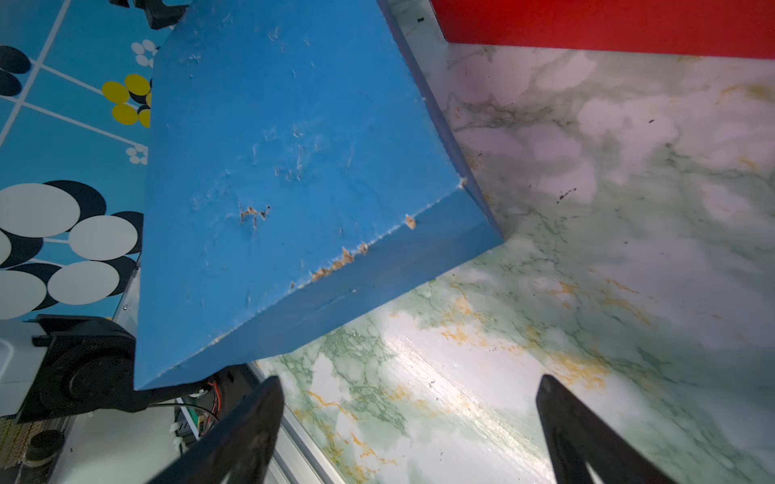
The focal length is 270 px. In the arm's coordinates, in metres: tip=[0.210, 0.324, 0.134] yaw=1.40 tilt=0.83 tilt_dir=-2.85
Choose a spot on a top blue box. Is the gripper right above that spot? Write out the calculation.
Top blue box: pixel (316, 202)
Spot straight below the gripper: (477, 350)
Gap right in the image ~ -0.047 m
Gap up in the image ~ 0.073 m
Image right, in the arm's axes = (cos(yaw), sin(yaw)) = (cos(1.40), sin(1.40)) = (0.170, 0.985)
Image up, in the arm's axes = (-sin(yaw), cos(yaw)) = (-0.985, 0.170)
Move = gap right * image right + gap up * image up = -0.047 * (0.170, 0.985) + 0.073 * (-0.985, 0.170) = (-0.080, -0.034) m
New position = tip + move = (0.210, 0.324) + (-0.080, -0.034) = (0.130, 0.290) m
Length of the move = sqrt((-0.080)**2 + (-0.034)**2) = 0.087 m
Lined up (within 0.02 m)? 0.087 >= 0.02, so no
